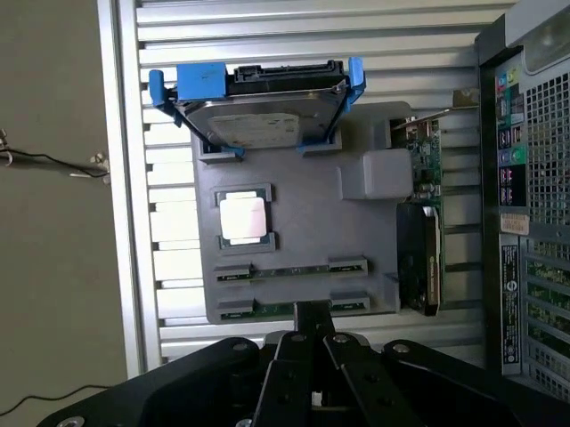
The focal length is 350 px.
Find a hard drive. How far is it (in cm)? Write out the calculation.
Pixel: (256, 107)
Opposite edges: (161, 109), (352, 101)
Size in pixels = √((352 - 161)² + (109 - 101)²) = 191 px
Actual size ≈ 11.3 cm
Distance = focal length × actual size / size in pixels = 350 × 11.3 / 191 = 20.7 cm
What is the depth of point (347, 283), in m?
0.349
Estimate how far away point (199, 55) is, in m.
0.350
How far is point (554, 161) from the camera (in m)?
0.267
